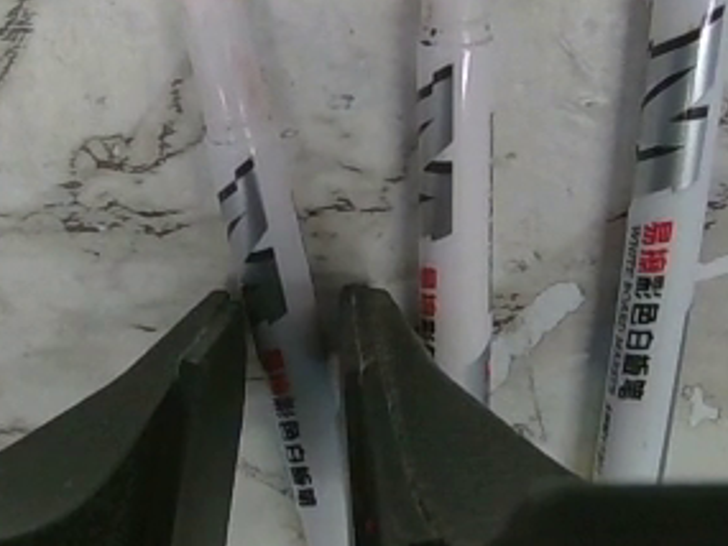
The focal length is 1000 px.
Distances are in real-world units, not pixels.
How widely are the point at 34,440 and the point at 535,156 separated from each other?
8.0 cm

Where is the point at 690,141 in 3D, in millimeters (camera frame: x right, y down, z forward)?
(42, -17, 130)

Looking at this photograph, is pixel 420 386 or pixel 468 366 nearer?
pixel 420 386

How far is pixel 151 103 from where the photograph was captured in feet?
0.442

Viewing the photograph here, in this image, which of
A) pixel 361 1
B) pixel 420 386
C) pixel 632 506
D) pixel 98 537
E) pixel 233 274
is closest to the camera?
pixel 632 506

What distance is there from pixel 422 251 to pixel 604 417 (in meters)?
0.042

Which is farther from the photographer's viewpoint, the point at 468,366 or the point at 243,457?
the point at 243,457

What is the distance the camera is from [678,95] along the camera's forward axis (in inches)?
5.01

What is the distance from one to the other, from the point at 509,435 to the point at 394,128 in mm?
59

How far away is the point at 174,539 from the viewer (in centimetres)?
9.0

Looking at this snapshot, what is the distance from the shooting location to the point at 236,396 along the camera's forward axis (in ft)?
0.464

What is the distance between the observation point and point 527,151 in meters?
0.141

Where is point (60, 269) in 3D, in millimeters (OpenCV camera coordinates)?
(-45, -1, 147)

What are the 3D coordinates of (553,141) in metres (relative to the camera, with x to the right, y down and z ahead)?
(0.026, -0.019, 0.140)

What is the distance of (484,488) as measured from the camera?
77 mm

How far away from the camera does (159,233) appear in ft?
0.476

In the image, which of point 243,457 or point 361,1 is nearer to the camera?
point 361,1

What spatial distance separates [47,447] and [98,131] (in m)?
0.061

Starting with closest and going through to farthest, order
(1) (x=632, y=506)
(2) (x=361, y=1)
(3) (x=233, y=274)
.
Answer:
(1) (x=632, y=506) < (2) (x=361, y=1) < (3) (x=233, y=274)

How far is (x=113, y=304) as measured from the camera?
151 mm

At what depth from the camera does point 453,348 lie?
0.144m

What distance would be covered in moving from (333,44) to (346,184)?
0.82 inches

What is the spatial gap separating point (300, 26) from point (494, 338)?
57 mm
